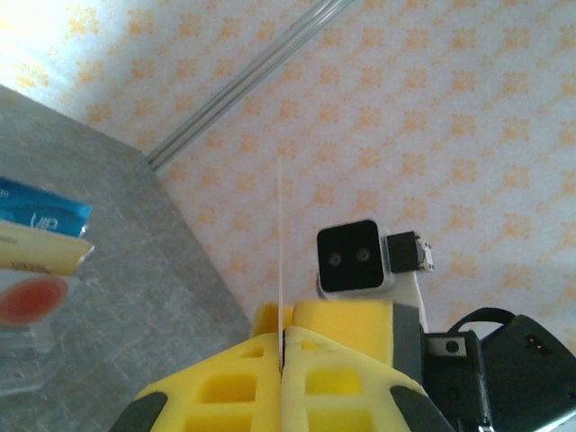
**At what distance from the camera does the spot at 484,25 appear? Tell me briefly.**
Around 72.9 cm.

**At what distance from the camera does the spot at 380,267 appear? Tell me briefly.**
Around 20.0 cm.

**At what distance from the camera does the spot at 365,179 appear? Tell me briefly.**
Around 75.4 cm.

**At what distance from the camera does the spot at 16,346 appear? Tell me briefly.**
Around 28.7 cm.

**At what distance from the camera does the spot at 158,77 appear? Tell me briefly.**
Around 72.3 cm.

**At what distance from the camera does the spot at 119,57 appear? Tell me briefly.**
Around 63.6 cm.

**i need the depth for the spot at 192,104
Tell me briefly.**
84.1 cm or so.

